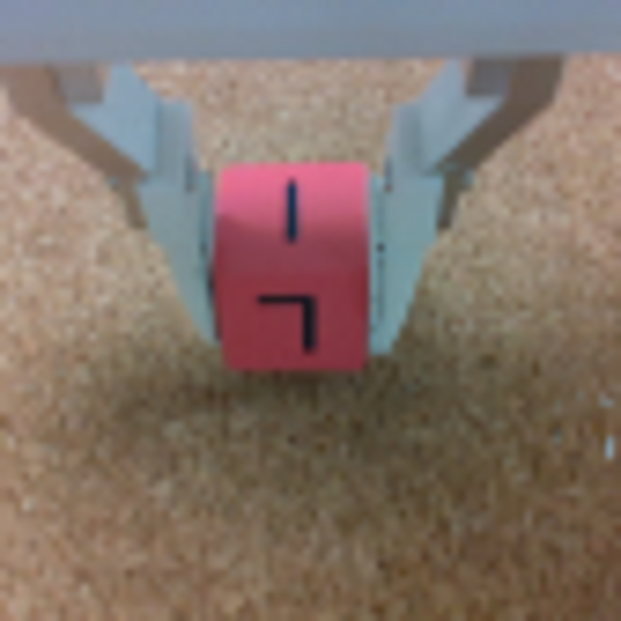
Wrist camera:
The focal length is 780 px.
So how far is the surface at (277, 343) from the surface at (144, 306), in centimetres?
5cm.
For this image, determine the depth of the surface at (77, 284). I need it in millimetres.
221mm.
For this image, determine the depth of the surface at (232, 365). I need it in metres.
0.19m.
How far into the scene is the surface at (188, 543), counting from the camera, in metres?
0.17m.
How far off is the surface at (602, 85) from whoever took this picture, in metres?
0.28m.
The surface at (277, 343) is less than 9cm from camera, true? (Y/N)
N.
